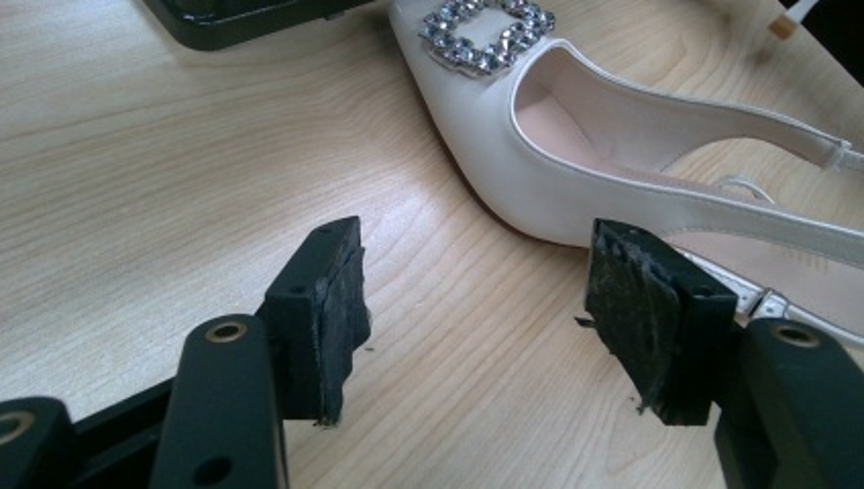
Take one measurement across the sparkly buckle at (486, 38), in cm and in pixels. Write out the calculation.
True size ≈ 4.8 cm
Edge pixels: (422, 38), (541, 38)
Size in the image = 541 - 422 = 119 px
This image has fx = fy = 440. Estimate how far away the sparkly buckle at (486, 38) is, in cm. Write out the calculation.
Depth = focal length * true size / size in the image = 440 * 4.8 / 119 = 17.7 cm
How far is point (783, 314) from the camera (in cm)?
13.3
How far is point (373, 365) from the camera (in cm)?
15.0
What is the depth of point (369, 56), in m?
0.207
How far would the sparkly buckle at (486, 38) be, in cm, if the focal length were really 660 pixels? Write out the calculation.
Depth = focal length * true size / size in the image = 660 * 4.8 / 119 = 26.6 cm
